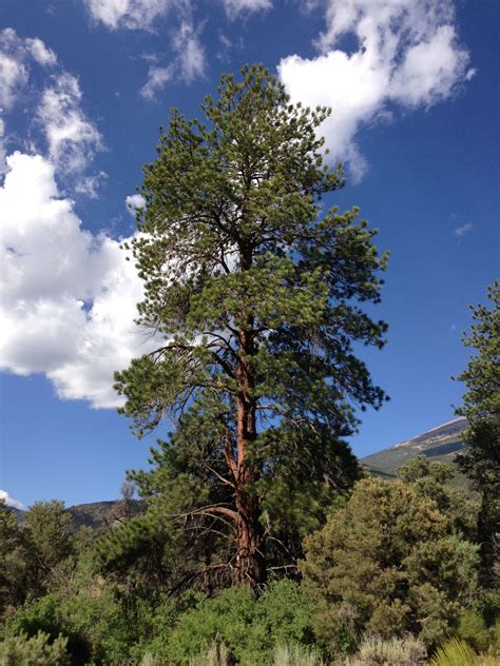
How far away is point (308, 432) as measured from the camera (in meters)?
12.0

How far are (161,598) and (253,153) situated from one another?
1156 centimetres

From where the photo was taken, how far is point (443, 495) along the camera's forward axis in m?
36.8

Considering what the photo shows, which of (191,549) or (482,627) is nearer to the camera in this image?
(482,627)

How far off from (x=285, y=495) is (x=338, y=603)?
2.79 metres

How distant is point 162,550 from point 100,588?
5.36ft

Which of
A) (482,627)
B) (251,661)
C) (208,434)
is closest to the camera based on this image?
(251,661)

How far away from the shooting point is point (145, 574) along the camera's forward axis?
471 inches

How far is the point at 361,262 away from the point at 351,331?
197 cm

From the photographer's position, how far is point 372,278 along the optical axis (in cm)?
1316

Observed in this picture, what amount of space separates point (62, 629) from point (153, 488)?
4.09 metres

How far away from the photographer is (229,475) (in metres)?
13.3

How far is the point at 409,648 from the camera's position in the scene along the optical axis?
22.4 ft

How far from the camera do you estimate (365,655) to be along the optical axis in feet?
22.5

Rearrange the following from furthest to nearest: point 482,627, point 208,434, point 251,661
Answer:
1. point 208,434
2. point 482,627
3. point 251,661

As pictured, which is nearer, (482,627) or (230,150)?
(482,627)

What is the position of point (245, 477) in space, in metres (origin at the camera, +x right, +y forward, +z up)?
(-0.12, 11.91, -3.65)

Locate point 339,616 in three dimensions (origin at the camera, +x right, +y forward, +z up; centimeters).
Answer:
(150, 795, -477)

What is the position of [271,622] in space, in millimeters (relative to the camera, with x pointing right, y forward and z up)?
(381, 8352, -5107)

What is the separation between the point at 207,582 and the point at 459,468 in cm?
1694

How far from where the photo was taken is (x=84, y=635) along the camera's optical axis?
9.00 m

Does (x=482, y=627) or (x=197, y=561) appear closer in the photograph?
(x=482, y=627)

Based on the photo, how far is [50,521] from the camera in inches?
1249
